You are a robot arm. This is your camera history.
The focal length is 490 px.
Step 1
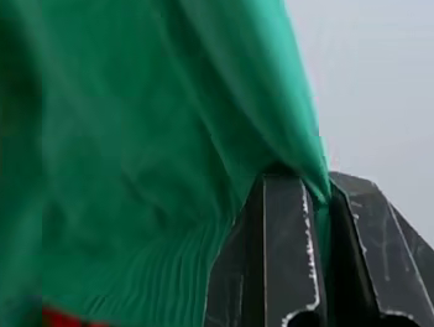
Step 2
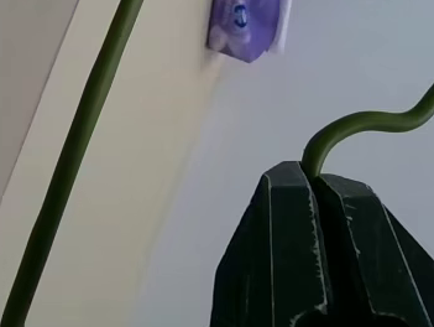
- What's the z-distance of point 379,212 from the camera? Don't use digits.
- Three inches
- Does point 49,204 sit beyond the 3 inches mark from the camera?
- Yep
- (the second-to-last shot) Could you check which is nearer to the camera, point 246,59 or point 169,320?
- Point 246,59
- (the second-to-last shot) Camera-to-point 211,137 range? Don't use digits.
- Four inches
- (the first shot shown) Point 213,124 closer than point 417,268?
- Nope
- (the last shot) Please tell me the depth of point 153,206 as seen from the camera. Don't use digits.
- Twenty-seven inches
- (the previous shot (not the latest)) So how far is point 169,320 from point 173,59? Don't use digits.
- Two inches
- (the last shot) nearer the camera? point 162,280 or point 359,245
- Point 359,245
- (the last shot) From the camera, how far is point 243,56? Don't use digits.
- Twenty-one inches
